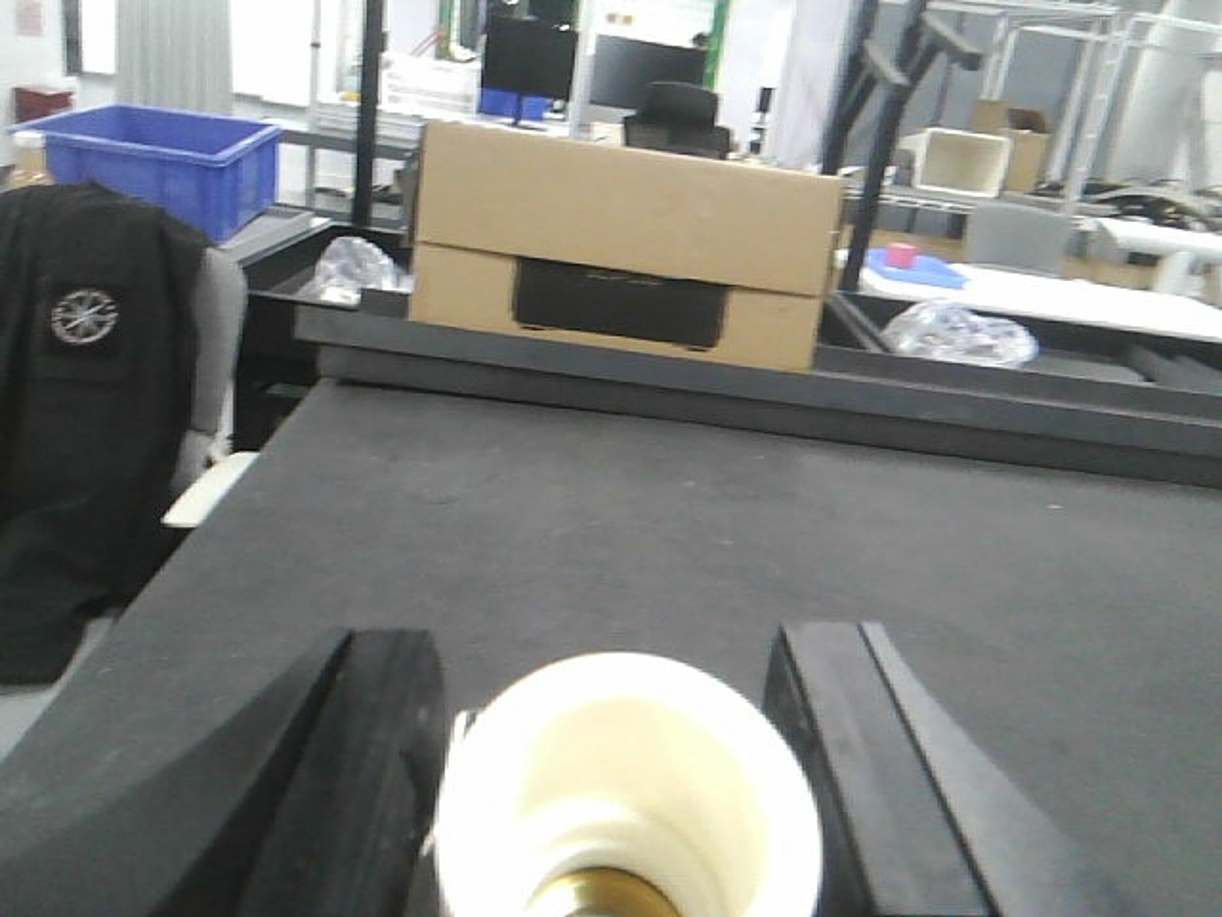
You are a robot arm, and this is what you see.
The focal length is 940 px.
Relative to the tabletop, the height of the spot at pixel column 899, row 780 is 0.316 m.
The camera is 0.370 m above the tabletop.
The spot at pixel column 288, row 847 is 0.309 m above the tabletop.
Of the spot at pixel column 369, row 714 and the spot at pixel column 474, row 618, the spot at pixel column 474, row 618 is lower.
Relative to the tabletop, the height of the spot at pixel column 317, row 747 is 0.308 m.
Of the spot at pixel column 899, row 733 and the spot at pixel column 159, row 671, the spot at pixel column 159, row 671 is lower.
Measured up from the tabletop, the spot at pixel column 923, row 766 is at 0.317 m.
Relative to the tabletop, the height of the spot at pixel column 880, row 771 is 0.316 m.
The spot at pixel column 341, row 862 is 0.308 m above the tabletop.
